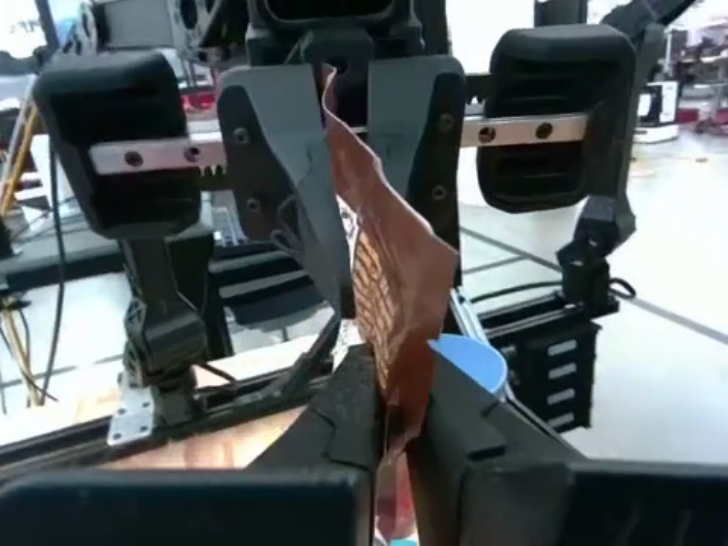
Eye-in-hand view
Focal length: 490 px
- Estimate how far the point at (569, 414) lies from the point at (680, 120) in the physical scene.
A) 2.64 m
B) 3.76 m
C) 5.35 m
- C
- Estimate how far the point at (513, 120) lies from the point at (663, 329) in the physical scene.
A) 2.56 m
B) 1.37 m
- A
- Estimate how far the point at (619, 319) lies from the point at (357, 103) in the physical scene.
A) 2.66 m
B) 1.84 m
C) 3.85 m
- A
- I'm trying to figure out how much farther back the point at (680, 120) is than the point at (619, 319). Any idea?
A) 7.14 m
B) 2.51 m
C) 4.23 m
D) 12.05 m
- B
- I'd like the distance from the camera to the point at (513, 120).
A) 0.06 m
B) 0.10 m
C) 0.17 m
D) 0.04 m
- C
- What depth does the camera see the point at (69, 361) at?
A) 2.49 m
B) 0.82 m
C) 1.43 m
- A
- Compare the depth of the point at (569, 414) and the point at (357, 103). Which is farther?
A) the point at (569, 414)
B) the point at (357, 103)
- A
